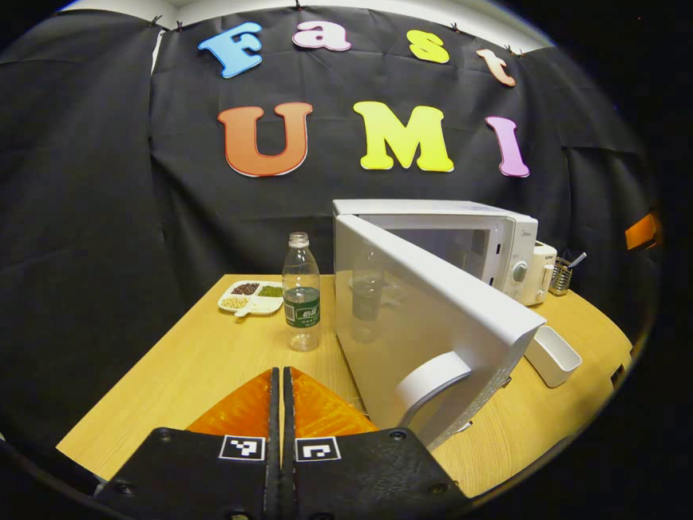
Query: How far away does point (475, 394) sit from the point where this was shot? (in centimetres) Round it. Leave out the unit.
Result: 10
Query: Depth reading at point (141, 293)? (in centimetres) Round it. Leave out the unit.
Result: 58
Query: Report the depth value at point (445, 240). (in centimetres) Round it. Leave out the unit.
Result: 56
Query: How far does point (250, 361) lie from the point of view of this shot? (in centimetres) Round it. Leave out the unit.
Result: 35
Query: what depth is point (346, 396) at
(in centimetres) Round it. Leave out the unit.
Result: 30
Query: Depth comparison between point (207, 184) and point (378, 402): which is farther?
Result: point (207, 184)
